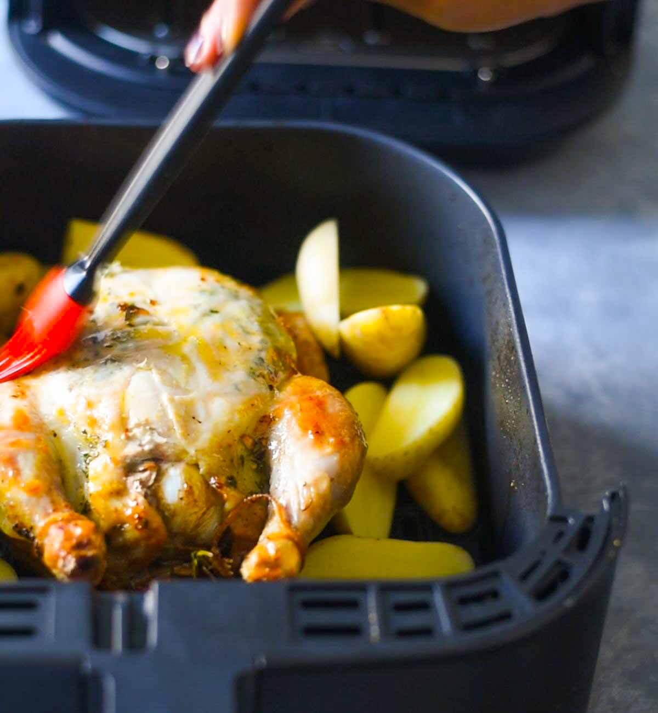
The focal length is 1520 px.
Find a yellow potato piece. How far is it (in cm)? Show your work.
Position in the image: (384, 559)
Edges: (306, 559), (472, 559)
Size in pixels = 472 - 306 = 166 px
True size: about 7.2 cm
Depth = focal length * true size / size in pixels = 1520 * 7.2 / 166 = 65.9 cm
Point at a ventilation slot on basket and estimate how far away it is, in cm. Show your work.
Position in the image: (329, 614)
Edges: (292, 612), (367, 616)
Size in pixels = sqrt((367 - 292)^2 + (616 - 612)^2) = 75 px
True size: about 2.7 cm
Depth = focal length * true size / size in pixels = 1520 * 2.7 / 75 = 54.7 cm
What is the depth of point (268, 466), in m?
0.652
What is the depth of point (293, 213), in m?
0.817
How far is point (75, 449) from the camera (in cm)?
63.5
